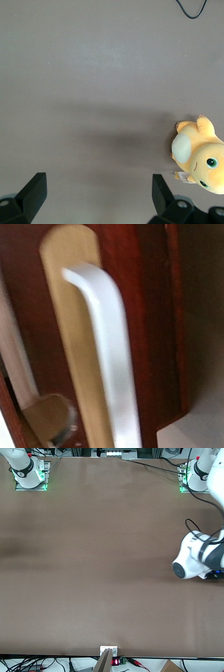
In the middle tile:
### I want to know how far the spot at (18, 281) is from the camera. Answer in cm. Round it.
Around 18 cm

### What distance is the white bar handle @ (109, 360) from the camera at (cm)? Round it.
Around 18 cm

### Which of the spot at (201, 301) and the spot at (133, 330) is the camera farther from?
The spot at (201, 301)

